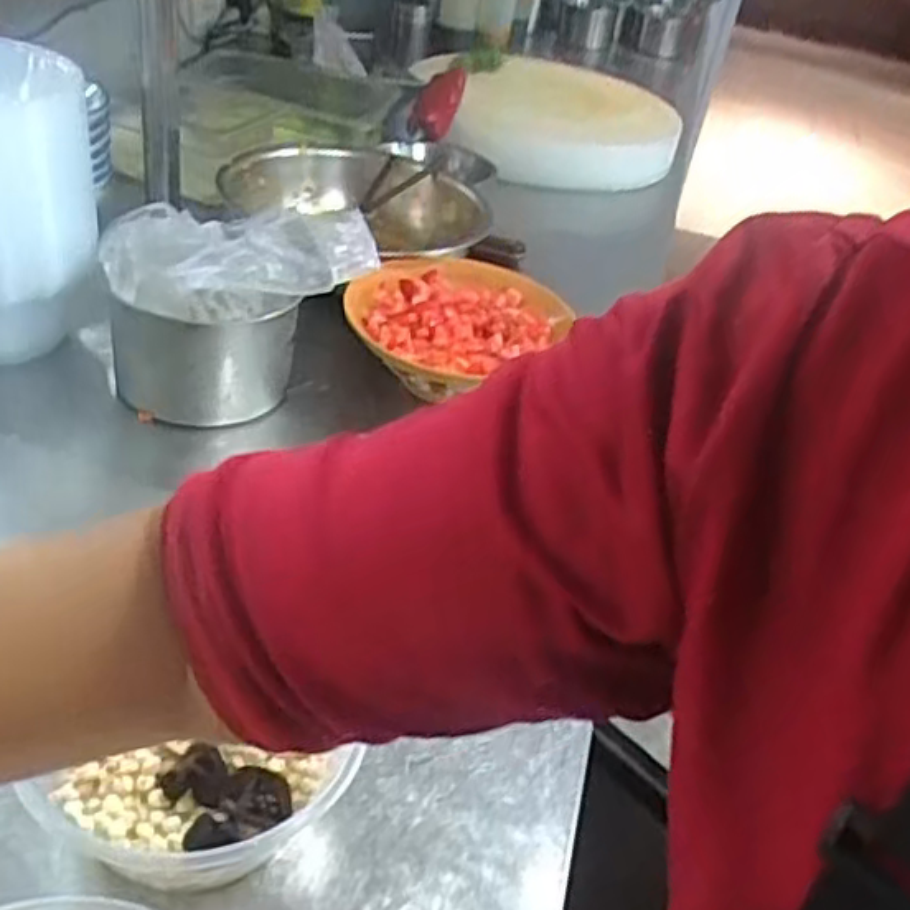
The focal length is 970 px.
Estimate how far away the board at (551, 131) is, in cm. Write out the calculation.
Endpoints: (461, 104), (675, 157)
Physical span ≈ 33.3 cm
Apparent span = sqrt((675 - 461)^2 + (157 - 104)^2) = 220 px
Distance from the camera = focal length * physical span / apparent span = 970 * 33.3 / 220 = 146.8 cm
